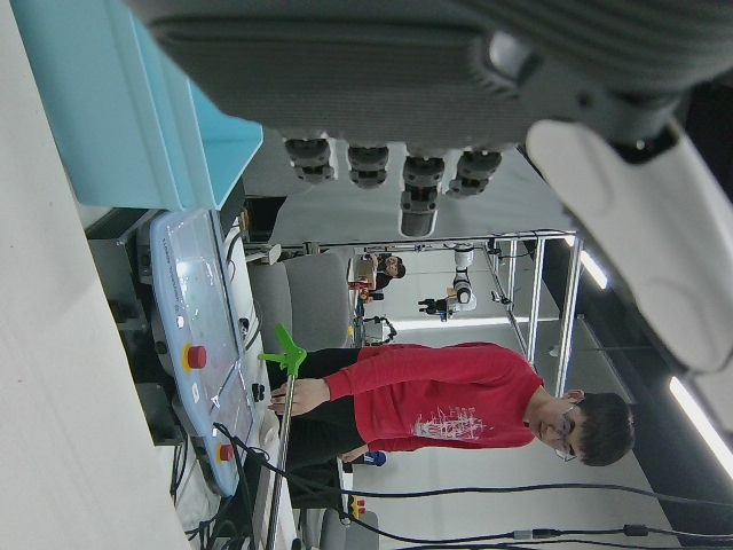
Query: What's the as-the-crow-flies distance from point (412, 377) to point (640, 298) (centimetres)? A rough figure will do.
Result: The real-world distance between point (412, 377) and point (640, 298) is approximately 156 centimeters.
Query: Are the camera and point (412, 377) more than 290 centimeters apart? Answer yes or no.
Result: No.
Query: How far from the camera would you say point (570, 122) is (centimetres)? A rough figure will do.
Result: Point (570, 122) has a depth from the camera of 8 centimeters.
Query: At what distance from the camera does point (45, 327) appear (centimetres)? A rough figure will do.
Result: The depth of point (45, 327) is 42 centimeters.
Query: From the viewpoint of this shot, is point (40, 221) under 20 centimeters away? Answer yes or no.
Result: No.
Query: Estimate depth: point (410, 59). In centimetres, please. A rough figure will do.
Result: Relative to the camera, point (410, 59) sits at a depth of 8 centimeters.
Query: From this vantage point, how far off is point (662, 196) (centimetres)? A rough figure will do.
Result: As far as I can tell, point (662, 196) is 8 centimeters from the camera.
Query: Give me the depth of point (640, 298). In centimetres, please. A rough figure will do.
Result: The distance from the camera to point (640, 298) comes out to 10 centimeters.
